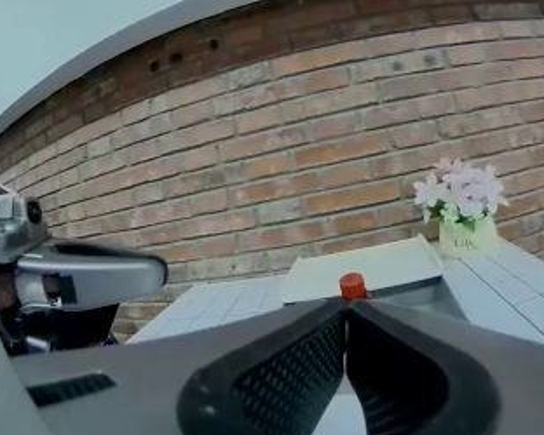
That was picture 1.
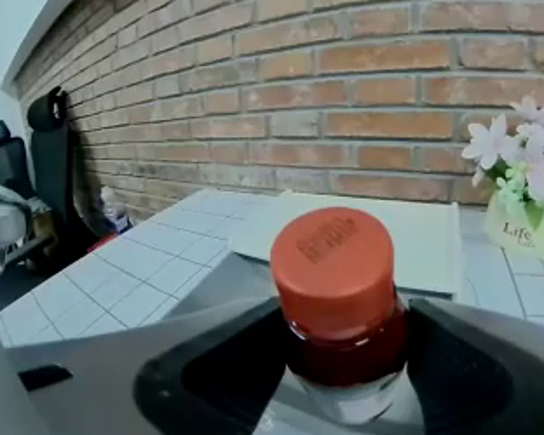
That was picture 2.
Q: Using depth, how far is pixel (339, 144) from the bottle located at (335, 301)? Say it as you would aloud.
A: Forty-five centimetres.
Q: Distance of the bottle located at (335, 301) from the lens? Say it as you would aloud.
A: Seven centimetres.
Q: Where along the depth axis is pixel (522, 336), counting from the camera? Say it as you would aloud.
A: Five centimetres.
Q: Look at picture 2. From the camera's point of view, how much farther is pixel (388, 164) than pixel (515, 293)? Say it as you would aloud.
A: Twenty-two centimetres.
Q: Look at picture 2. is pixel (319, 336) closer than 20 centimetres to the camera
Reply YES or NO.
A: YES.
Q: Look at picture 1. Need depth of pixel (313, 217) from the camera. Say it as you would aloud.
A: Sixty-five centimetres.
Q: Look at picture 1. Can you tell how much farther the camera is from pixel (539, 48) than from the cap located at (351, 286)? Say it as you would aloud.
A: Seven centimetres.
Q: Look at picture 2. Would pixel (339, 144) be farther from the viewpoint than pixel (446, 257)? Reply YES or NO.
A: YES.
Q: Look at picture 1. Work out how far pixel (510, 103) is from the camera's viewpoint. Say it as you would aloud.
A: Forty-four centimetres.
